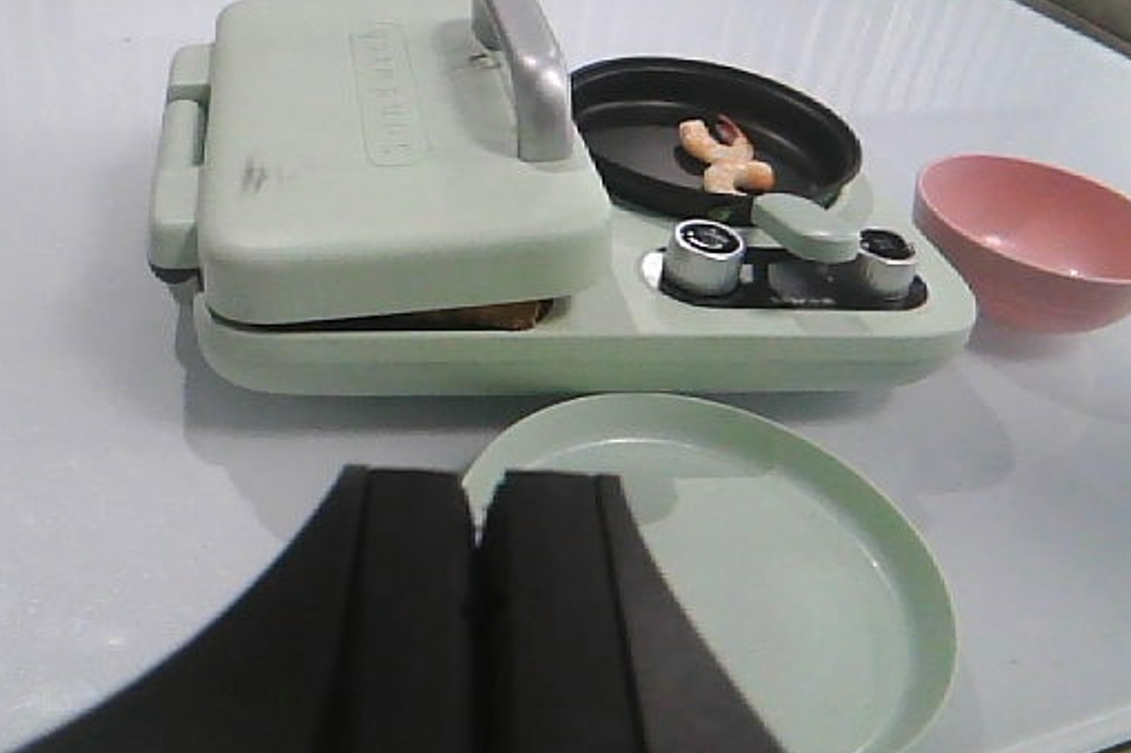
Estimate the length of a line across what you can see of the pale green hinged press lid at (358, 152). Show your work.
True span ~ 15.2 cm
Opposite edges: (201, 171), (574, 127)
Span in the image = sqrt((574 - 201)**2 + (171 - 127)**2) = 376 px
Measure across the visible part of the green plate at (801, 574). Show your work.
True span ~ 17.5 cm
Opposite edges: (555, 407), (939, 709)
Span in the image = sqrt((939 - 555)**2 + (709 - 407)**2) = 489 px
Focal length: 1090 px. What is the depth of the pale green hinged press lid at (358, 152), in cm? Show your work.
Distance from the camera = focal length * true span / span in the image = 1090 * 15.2 / 376 = 44.1 cm
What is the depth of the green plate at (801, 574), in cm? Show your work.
Distance from the camera = focal length * true span / span in the image = 1090 * 17.5 / 489 = 39.0 cm
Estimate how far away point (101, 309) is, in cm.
51.3
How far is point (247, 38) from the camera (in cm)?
54.1
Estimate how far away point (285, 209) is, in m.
0.417
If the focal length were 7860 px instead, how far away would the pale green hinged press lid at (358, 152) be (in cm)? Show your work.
Distance from the camera = focal length * true span / span in the image = 7860 * 15.2 / 376 = 317.7 cm
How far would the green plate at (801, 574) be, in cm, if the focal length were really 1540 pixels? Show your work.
Distance from the camera = focal length * true span / span in the image = 1540 * 17.5 / 489 = 55.1 cm
